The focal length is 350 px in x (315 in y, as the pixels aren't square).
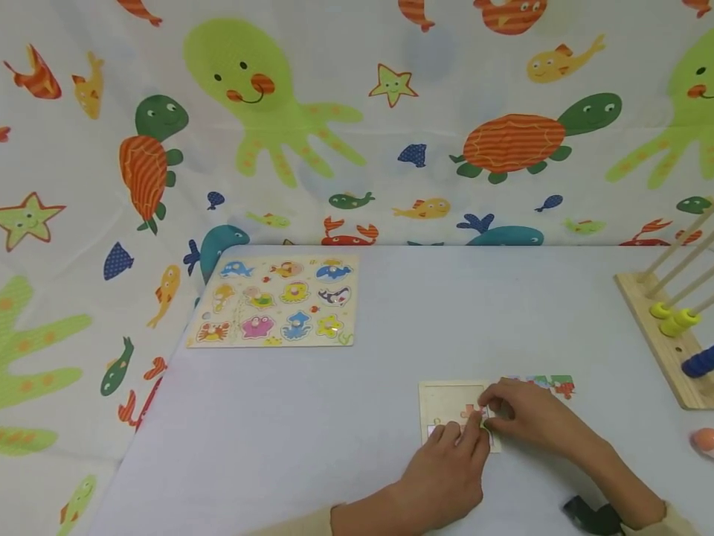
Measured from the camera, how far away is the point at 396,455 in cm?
48.9

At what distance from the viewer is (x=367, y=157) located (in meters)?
0.564

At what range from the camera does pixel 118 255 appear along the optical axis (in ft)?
1.546

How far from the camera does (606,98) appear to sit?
0.442m

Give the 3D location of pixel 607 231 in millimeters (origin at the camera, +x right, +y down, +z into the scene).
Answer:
(487, -80, 638)

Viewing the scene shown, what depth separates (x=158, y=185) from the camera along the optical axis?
58.5 cm

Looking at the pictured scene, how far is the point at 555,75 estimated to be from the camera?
0.421 meters

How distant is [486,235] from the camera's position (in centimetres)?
68.9

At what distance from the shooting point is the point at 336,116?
51.2cm

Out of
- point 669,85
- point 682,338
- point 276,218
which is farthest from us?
point 276,218

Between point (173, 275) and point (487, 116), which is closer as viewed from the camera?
point (487, 116)

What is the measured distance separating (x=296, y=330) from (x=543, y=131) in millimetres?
528

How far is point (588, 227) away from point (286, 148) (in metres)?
0.575

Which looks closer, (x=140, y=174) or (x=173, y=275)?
(x=140, y=174)

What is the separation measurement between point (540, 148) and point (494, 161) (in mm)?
69

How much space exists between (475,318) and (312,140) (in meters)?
0.421

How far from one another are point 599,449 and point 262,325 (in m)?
0.530

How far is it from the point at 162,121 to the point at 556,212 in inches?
26.53

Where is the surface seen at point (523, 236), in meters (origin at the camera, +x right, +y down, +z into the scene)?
(0.338, -0.071, 0.683)

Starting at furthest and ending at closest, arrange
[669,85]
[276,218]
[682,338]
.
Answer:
[276,218], [682,338], [669,85]

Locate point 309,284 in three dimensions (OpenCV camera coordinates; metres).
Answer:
(-0.091, 0.036, 0.689)

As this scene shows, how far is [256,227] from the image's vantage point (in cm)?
75.6

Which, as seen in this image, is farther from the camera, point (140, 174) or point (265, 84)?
point (140, 174)
